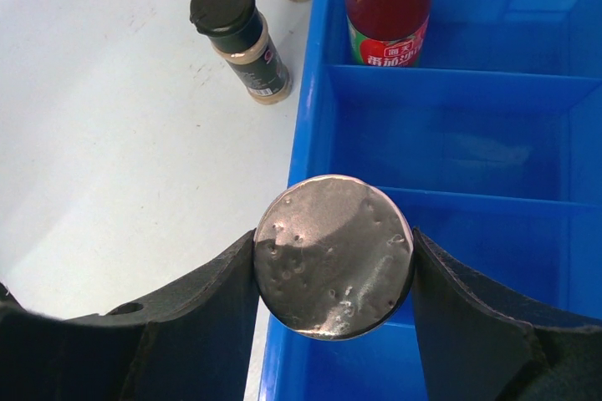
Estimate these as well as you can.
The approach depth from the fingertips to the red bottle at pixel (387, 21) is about 12.8 centimeters.
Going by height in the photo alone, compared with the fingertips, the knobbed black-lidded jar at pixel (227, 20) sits higher.
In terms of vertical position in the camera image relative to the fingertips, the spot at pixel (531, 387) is further down.
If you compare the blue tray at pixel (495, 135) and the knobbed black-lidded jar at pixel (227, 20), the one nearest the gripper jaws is the knobbed black-lidded jar.
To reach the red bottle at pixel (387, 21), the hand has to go right.
